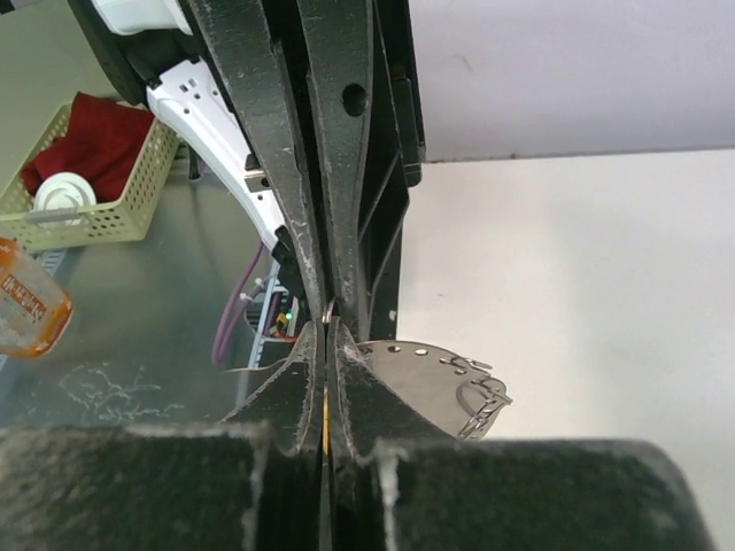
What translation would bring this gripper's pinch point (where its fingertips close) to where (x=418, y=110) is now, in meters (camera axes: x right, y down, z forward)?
(0.032, -0.079, 0.040)

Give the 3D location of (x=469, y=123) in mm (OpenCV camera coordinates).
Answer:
(148, -224, 741)

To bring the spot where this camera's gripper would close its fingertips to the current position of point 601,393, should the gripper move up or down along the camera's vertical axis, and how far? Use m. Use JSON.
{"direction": "down", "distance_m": 0.098}

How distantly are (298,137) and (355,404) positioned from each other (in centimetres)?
9.5

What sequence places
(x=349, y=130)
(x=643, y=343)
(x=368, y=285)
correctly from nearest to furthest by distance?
(x=349, y=130) → (x=368, y=285) → (x=643, y=343)

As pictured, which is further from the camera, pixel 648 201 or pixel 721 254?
pixel 648 201

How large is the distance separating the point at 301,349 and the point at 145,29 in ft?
1.295

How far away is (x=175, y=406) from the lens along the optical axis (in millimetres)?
535

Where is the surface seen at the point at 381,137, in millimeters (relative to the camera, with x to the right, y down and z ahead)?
(5, -49, 177)

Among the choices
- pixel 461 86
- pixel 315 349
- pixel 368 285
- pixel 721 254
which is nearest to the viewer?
pixel 315 349

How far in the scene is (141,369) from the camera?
0.571 metres

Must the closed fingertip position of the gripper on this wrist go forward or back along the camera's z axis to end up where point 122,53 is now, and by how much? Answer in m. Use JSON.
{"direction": "forward", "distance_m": 0.282}

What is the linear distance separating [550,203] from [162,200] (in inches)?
22.18

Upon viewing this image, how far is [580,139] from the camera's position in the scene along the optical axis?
74.9 centimetres

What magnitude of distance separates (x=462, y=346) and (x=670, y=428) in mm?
201

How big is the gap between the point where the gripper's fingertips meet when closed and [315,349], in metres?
0.034

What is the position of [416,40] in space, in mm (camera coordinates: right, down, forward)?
(63, -305, 648)

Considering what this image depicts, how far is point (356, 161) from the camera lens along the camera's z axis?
0.501ft

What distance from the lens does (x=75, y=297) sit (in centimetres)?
65.2

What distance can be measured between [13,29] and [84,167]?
37.6cm

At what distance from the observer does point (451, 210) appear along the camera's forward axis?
0.669 metres

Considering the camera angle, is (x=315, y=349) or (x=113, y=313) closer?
(x=315, y=349)

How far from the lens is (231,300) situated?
0.608 meters

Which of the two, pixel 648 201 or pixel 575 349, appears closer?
pixel 575 349

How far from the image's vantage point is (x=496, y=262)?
24.01 inches

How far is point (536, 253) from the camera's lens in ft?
2.002

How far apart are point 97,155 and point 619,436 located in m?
0.797
